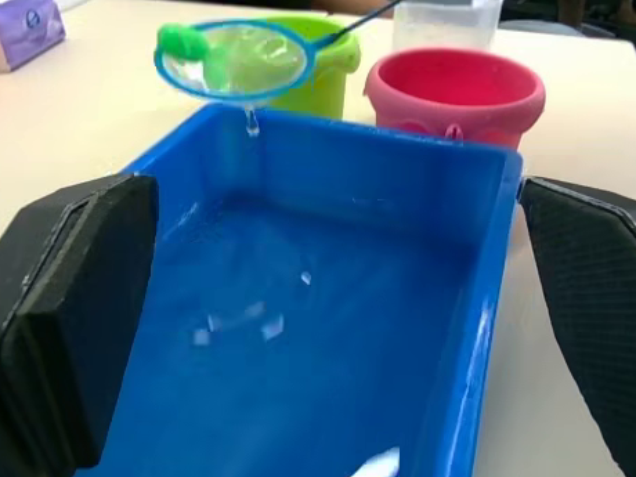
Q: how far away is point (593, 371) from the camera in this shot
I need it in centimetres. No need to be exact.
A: 8 centimetres
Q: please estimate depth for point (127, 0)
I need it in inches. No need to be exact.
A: 32 inches
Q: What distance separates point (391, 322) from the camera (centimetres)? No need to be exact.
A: 28 centimetres
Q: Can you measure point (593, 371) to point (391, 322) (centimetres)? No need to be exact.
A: 20 centimetres
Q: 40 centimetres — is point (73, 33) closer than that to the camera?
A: No
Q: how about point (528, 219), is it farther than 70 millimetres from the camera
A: Yes
